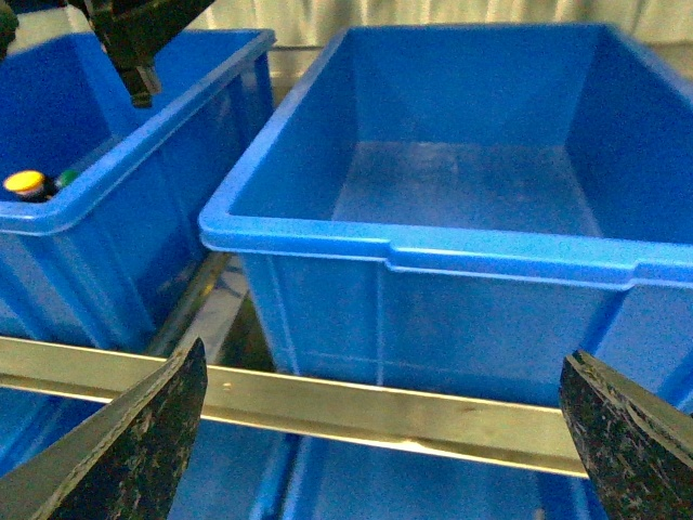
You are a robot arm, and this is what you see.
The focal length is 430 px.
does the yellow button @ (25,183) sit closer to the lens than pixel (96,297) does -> no
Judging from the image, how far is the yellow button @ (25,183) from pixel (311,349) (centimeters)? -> 42.9 cm
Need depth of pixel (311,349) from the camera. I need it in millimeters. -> 324 mm
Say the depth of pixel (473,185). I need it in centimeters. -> 58.7 cm
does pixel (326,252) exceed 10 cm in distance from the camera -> yes
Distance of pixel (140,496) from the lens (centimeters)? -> 7.6 cm
